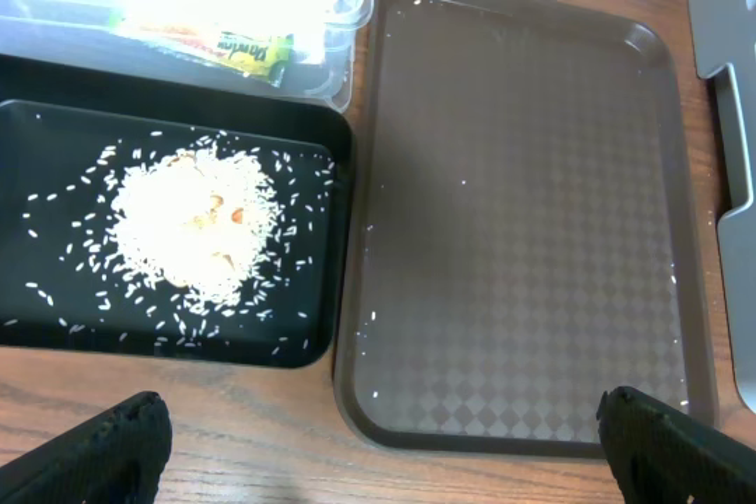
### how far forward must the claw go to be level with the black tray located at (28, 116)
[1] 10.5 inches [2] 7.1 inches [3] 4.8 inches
1

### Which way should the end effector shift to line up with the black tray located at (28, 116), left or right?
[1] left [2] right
1

